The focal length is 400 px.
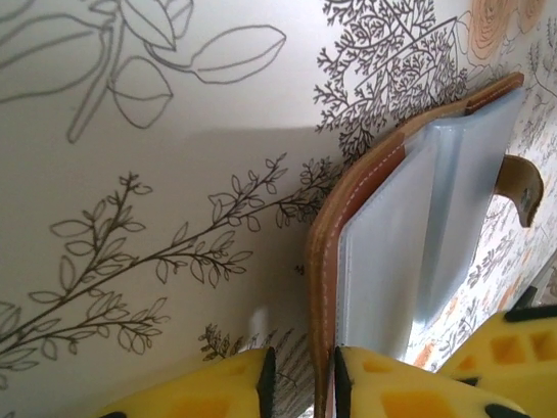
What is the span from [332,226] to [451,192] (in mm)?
67

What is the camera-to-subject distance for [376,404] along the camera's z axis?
6.5 centimetres

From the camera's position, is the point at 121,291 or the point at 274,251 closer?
the point at 121,291

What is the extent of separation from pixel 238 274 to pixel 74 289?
0.035 m

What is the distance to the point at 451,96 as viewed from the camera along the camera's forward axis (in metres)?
0.133

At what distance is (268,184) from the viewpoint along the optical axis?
8.4 centimetres

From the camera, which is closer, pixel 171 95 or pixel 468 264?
pixel 171 95

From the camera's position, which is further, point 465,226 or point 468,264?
point 468,264

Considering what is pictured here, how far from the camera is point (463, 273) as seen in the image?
0.188 meters

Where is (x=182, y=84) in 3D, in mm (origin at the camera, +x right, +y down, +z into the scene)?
(-15, -19, 63)

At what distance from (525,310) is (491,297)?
0.230 meters

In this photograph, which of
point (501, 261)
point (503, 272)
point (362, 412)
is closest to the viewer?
point (362, 412)

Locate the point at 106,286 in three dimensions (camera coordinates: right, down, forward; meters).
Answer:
(-0.028, 0.013, 0.066)

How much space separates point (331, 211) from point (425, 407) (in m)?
0.041

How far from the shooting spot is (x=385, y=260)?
110 mm

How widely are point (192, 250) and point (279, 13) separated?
4.6cm

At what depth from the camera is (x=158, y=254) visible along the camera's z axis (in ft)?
0.233

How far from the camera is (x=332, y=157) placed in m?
0.097

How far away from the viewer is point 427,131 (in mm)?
114

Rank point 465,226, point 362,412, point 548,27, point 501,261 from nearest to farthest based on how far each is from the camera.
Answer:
point 362,412
point 465,226
point 548,27
point 501,261

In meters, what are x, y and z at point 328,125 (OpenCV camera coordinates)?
(0.012, -0.019, 0.092)

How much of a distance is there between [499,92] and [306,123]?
0.103 metres

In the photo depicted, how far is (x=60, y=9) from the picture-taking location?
0.159 feet
